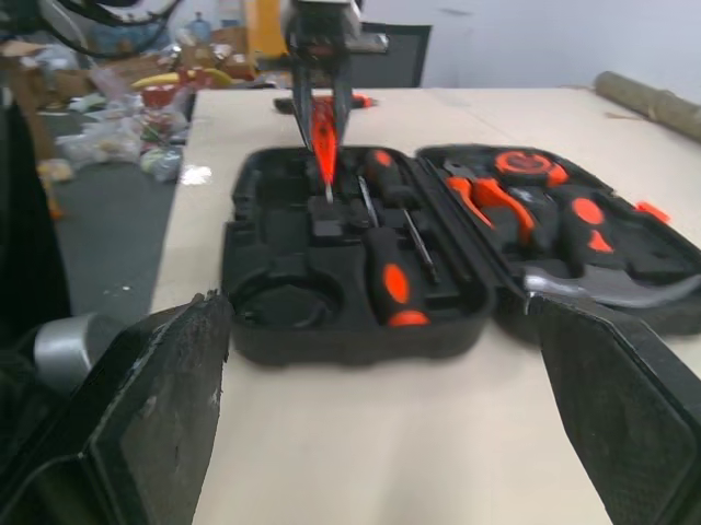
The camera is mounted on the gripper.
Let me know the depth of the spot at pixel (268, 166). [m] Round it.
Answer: 0.38 meters.
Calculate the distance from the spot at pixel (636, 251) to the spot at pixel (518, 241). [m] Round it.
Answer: 0.08 meters.
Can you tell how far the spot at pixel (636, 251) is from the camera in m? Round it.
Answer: 0.29 meters.
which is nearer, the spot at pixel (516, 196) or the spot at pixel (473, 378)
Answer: The spot at pixel (473, 378).
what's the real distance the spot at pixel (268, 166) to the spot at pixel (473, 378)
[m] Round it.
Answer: 0.26 meters.
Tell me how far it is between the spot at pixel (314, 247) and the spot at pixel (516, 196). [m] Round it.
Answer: 0.18 meters.
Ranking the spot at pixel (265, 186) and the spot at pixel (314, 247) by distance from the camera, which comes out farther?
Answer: The spot at pixel (265, 186).
